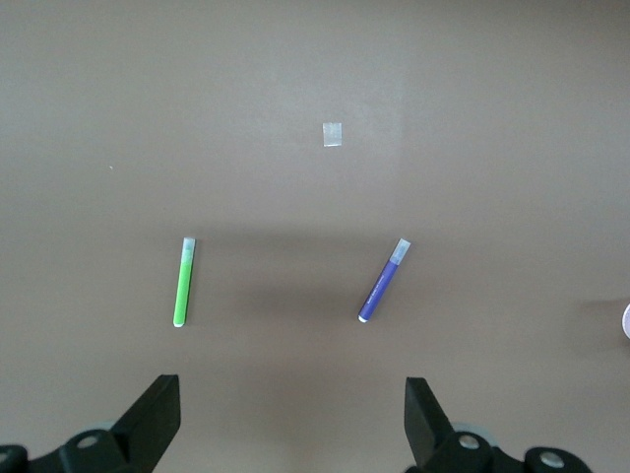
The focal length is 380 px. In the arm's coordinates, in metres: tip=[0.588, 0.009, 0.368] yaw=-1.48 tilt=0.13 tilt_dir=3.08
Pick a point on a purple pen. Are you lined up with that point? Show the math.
Purple pen: pixel (404, 245)
Going straight down, the gripper lands at: (316, 225)
Offset right in the picture ~ 0.126 m
Offset up in the picture ~ -0.032 m
Picture right, in the arm's axes = (cos(yaw), sin(yaw)) = (cos(-1.48), sin(-1.48)) = (0.091, -0.996)
Picture up, in the arm's axes = (-sin(yaw), cos(yaw)) = (0.996, 0.091)
Move = offset right * picture right + offset up * picture up = 0.126 * (0.091, -0.996) + (-0.032) * (0.996, 0.091) = (-0.020, -0.128) m
Goal = tip + move = (0.588, 0.009) + (-0.020, -0.128) = (0.568, -0.119) m
Length of the move = sqrt((-0.020)**2 + (-0.128)**2) = 0.130 m
Lined up (within 0.02 m)? 0.130 >= 0.02, so no
